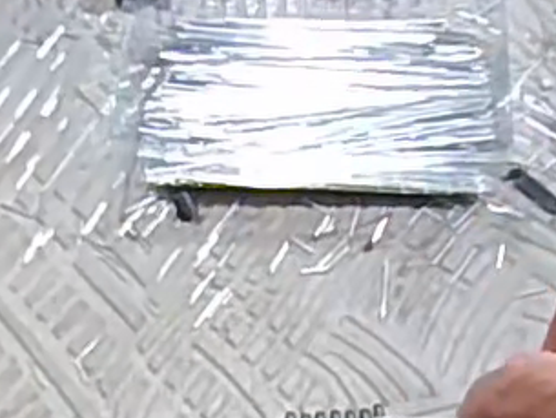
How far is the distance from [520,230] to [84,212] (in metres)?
0.151

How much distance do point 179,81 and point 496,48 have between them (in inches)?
4.84

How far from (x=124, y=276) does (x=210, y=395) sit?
0.179ft

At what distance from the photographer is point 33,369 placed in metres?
0.334

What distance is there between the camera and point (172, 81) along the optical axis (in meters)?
0.400

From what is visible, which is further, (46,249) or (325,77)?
(325,77)

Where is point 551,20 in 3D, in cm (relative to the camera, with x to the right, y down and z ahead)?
(10.8, -7.4, 41.2)

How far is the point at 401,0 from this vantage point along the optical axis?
42.5cm

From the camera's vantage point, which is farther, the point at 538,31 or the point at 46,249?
the point at 538,31

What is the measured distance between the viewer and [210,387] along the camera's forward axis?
32.6 cm

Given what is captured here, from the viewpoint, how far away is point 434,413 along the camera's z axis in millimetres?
315

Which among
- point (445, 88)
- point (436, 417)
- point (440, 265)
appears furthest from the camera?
point (445, 88)

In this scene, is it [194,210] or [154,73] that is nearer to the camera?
[194,210]

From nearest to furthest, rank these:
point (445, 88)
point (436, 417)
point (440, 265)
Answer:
point (436, 417) → point (440, 265) → point (445, 88)

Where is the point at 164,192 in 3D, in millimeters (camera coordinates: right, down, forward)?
(-40, -6, 372)

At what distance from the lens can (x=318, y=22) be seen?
41.7 cm

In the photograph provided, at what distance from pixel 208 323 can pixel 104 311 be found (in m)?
0.035

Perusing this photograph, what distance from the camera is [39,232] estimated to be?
36.7cm

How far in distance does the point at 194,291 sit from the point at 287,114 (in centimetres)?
8.1

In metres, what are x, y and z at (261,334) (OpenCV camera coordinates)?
(-0.005, 0.040, 0.336)

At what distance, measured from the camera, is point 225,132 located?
38.5cm

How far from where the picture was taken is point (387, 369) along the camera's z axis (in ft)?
1.067

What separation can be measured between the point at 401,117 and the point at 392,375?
106mm
